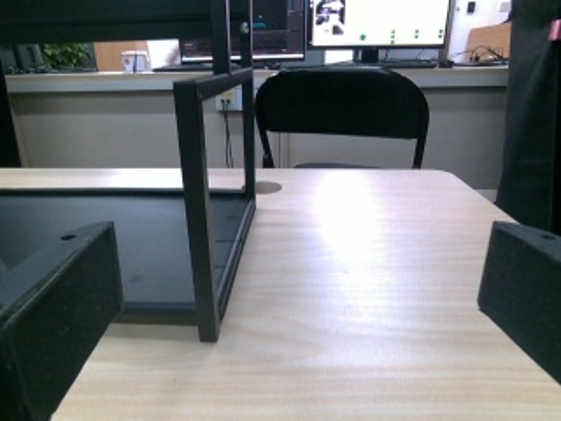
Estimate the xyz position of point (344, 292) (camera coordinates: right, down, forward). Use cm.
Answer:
(4.6, 5.9, 28.0)

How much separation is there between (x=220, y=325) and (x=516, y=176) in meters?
1.33

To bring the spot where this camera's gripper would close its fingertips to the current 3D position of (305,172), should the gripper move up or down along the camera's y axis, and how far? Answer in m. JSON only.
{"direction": "up", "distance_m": 0.065}

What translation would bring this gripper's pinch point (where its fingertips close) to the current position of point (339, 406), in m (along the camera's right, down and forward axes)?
(0.024, 0.087, 0.074)

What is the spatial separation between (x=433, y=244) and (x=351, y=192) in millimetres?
158

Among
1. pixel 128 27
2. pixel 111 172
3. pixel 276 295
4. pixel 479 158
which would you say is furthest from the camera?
pixel 479 158

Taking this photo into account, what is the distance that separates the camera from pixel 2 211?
0.39 m

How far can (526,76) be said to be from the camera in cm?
120.9

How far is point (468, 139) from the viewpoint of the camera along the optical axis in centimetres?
155.8

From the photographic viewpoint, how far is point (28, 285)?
63 mm

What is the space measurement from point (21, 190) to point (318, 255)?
35.6 cm

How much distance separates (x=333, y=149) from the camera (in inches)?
61.59

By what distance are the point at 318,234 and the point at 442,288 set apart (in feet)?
0.41

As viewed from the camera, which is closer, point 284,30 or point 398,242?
point 398,242

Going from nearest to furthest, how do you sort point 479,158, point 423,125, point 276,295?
point 276,295
point 423,125
point 479,158

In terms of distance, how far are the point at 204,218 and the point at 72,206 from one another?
270 mm

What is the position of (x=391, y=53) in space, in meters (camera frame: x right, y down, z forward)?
(0.538, -0.760, 1.869)

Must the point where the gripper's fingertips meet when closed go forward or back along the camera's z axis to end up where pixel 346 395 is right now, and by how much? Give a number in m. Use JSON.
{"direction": "forward", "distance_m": 0.079}

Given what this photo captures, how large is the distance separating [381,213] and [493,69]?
134.5cm

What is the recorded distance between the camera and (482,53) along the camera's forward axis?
177.9cm

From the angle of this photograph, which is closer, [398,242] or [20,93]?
[398,242]

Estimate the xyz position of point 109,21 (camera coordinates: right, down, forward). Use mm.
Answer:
(-157, -173, 343)

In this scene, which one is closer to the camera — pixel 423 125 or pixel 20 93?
pixel 423 125

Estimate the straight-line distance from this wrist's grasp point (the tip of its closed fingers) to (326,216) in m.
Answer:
0.31

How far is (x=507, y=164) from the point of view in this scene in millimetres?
1291

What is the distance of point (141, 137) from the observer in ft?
5.48

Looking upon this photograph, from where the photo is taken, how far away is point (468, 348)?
226 millimetres
